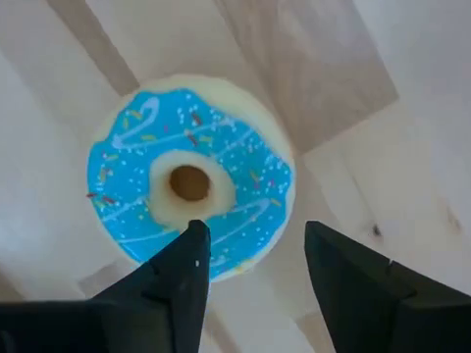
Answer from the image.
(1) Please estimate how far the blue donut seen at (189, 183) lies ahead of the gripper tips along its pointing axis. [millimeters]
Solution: 18mm
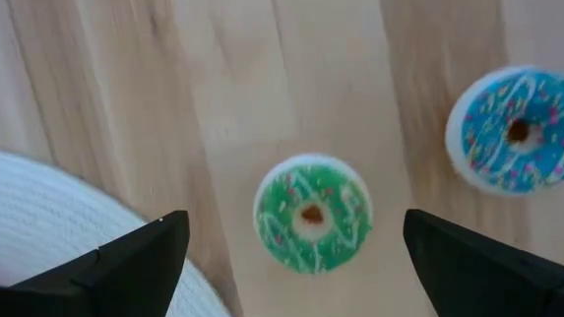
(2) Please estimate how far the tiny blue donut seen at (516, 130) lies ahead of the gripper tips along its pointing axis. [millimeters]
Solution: 19mm
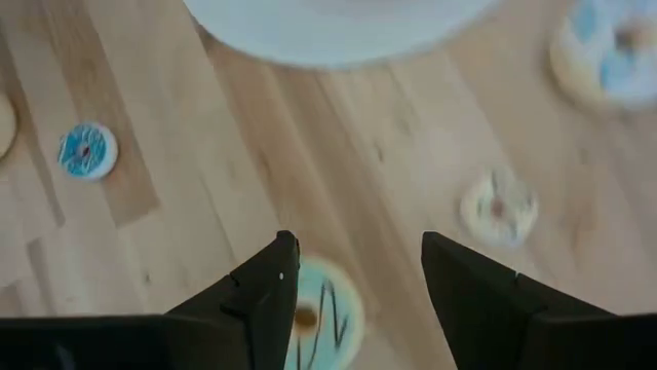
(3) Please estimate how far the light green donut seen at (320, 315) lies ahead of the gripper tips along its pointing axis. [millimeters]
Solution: 80mm
